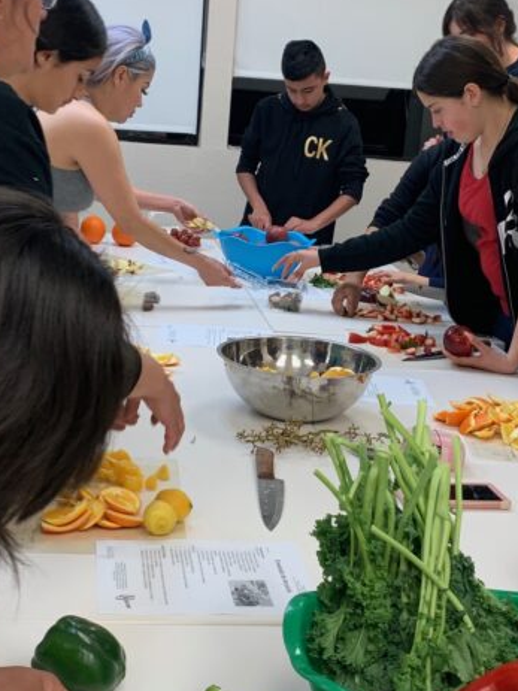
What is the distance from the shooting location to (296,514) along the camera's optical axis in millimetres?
1790

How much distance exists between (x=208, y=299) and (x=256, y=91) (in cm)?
267

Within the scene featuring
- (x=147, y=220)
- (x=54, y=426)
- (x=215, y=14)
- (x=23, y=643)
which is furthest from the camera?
(x=215, y=14)

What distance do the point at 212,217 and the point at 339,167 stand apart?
3.37ft

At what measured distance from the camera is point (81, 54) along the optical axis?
233 centimetres

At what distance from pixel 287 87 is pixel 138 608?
3.66 metres

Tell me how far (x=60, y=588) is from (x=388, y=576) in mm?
535

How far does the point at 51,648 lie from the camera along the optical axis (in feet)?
3.90

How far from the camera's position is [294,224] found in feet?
15.9

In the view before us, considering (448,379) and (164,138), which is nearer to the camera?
(448,379)

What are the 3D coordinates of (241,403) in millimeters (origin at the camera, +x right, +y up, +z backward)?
(-39, -125, -2331)

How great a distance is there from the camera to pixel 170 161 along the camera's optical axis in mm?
5665

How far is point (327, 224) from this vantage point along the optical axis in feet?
16.2

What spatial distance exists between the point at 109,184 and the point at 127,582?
1.68m

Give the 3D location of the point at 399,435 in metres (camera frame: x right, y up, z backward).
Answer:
(0.17, -0.11, -1.31)

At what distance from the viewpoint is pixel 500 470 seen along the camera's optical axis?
2081 mm

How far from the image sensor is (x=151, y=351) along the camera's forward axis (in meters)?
2.62

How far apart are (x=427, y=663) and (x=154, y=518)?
2.14ft

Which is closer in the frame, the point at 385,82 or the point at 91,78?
the point at 91,78

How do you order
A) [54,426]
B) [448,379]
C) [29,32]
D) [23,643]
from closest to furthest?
[54,426] → [23,643] → [29,32] → [448,379]

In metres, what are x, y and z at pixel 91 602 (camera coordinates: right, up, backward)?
(-0.22, -0.34, -1.45)

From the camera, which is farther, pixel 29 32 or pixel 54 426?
pixel 29 32

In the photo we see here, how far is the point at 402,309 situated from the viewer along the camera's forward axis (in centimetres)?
331
